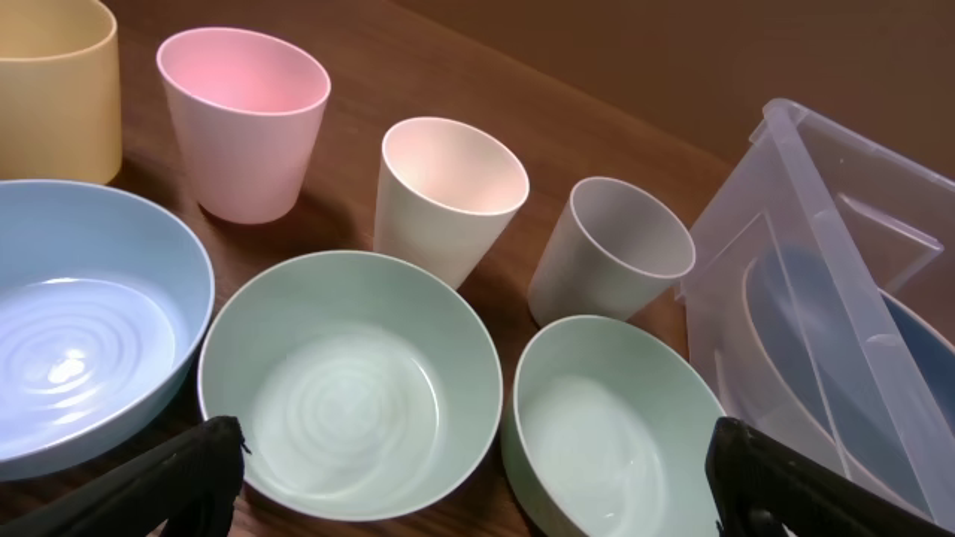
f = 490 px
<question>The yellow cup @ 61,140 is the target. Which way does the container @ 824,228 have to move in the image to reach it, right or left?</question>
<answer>left</answer>
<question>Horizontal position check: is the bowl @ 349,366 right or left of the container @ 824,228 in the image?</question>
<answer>left</answer>
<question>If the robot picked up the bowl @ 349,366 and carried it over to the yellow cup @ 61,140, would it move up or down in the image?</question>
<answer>up</answer>
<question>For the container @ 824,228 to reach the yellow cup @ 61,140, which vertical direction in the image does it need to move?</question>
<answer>up</answer>
